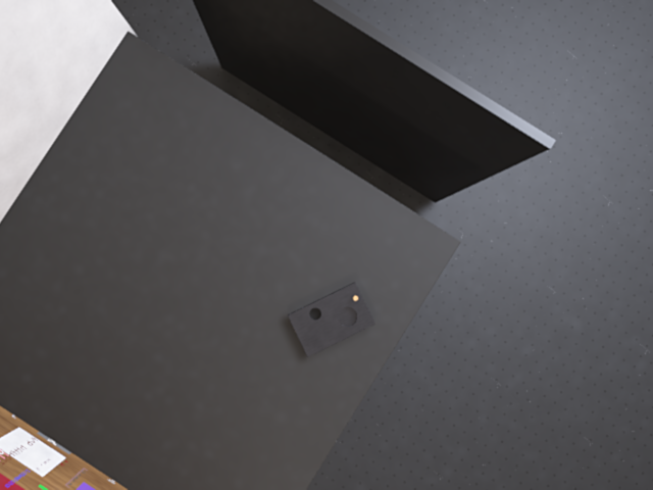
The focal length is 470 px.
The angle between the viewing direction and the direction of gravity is 3 deg.
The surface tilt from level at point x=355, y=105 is 90 deg.
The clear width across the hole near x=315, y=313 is 1.0 inches.
